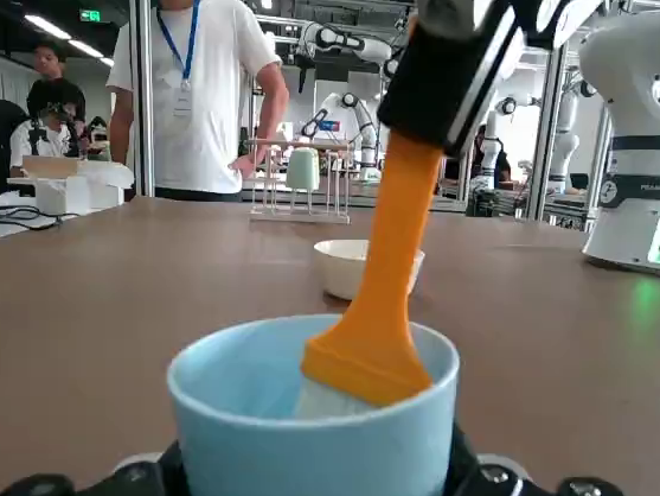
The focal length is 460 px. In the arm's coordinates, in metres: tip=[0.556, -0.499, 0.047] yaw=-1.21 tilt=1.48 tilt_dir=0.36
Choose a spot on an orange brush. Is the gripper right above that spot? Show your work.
Orange brush: pixel (382, 265)
Spot straight below the gripper: (329, 419)
Offset right in the image ≈ 0.013 m
Offset up in the image ≈ -0.023 m (as if seen from straight overhead; perspective puts the point's pixel above the landing spot)
Image right, in the arm's axes = (cos(yaw), sin(yaw)) = (cos(-1.21), sin(-1.21)) = (0.353, -0.936)
Image up, in the arm's axes = (-sin(yaw), cos(yaw)) = (0.936, 0.353)
Move = offset right × image right + offset up × image up = 0.013 × (0.353, -0.936) + (-0.023) × (0.936, 0.353) = (-0.017, -0.020) m
Target = tip + move = (0.556, -0.499) + (-0.017, -0.020) = (0.539, -0.519) m
Length of the move = √((-0.017)² + (-0.020)²) = 0.026 m
Lined up (within 0.02 m)? 0.026 ≥ 0.02, so no
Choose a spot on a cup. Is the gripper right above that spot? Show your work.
Cup: pixel (316, 442)
Spot straight below the gripper: (329, 419)
Offset right in the image ≈ 0.001 m
Offset up in the image ≈ -0.068 m
Image right, in the arm's axes = (cos(yaw), sin(yaw)) = (cos(-1.21), sin(-1.21)) = (0.353, -0.936)
Image up, in the arm's axes = (-sin(yaw), cos(yaw)) = (0.936, 0.353)
Move = offset right × image right + offset up × image up = 0.001 × (0.353, -0.936) + (-0.068) × (0.936, 0.353) = (-0.063, -0.025) m
Target = tip + move = (0.556, -0.499) + (-0.063, -0.025) = (0.493, -0.524) m
Length of the move = √((-0.063)² + (-0.025)²) = 0.068 m
Lined up (within 0.02 m)? 0.068 ≥ 0.02, so no
